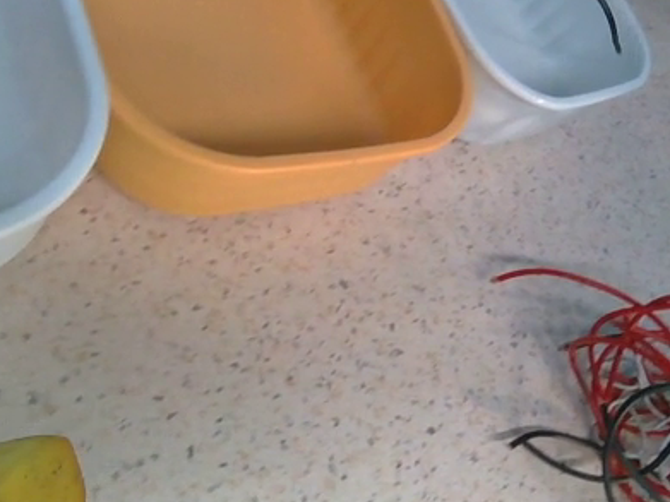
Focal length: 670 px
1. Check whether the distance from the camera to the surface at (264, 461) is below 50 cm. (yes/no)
Yes.
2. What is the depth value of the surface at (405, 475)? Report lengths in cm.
27.4 cm.
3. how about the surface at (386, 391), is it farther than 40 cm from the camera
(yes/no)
No.
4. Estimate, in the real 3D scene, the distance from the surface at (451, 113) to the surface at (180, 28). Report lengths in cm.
13.1 cm.
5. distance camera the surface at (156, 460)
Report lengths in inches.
9.2 in.
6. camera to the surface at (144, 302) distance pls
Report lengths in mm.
255 mm.
